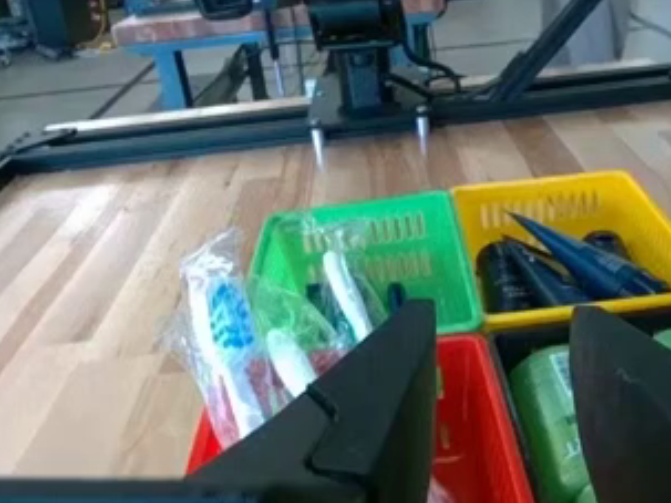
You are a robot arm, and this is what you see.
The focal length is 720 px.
Operator: Answer this for the image: point (x=109, y=204) closer to the camera than point (x=45, y=475)? (yes/no)
Robot: no
Operator: Which has the larger depth value, point (x=293, y=437) or point (x=561, y=94)?
Robot: Between point (x=293, y=437) and point (x=561, y=94), the greater distance from the camera belongs to point (x=561, y=94).
Operator: What's the depth of point (x=213, y=72) in this frame (millimetres)?
Robot: The z-distance from the camera to point (x=213, y=72) is 2321 mm.
Operator: Checking: how far is point (x=406, y=501) from my camera right now (millimetres)?
Robot: From the lens, point (x=406, y=501) is about 75 mm away.
Operator: I'm wondering how far point (x=94, y=165) is from point (x=561, y=94). Give it in millimetres.
Robot: distance from point (x=561, y=94) to point (x=94, y=165) is roughly 499 mm
